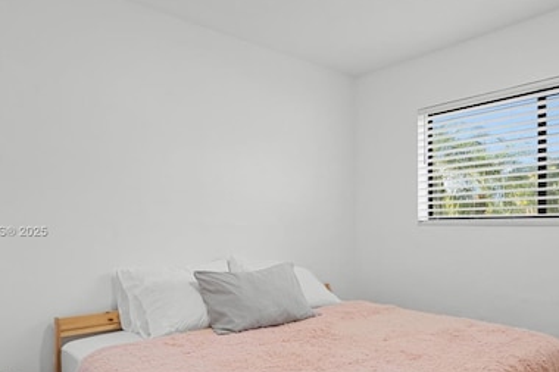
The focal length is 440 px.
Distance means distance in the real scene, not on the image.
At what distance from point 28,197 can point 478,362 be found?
2426mm

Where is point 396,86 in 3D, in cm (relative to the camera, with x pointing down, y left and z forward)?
(-85, -102, 380)

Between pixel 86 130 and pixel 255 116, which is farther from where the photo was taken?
pixel 255 116

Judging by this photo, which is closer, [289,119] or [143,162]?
[143,162]

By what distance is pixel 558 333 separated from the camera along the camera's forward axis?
8.38ft

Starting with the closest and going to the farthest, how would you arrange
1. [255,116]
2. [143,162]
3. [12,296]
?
[12,296] → [143,162] → [255,116]

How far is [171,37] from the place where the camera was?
3.14 meters

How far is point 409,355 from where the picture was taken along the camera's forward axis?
190 cm

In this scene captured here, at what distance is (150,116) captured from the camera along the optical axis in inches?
118

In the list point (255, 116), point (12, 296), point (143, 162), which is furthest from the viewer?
point (255, 116)

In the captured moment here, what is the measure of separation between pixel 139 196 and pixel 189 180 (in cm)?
36

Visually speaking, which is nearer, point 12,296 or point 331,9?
point 12,296

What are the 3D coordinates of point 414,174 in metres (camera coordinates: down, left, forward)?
(-0.09, -1.13, 3.59)

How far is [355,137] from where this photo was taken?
4156mm

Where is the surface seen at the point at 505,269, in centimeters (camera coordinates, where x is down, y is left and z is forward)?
(58, -157, 287)

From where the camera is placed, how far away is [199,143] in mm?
3197

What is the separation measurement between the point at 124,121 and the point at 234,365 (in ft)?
5.61

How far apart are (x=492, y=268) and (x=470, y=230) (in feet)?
1.07

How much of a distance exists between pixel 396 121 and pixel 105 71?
7.35 feet

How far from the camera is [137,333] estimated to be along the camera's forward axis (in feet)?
8.32

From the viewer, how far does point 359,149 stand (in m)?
4.11

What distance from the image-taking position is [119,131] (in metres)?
2.87

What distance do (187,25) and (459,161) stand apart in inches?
87.2
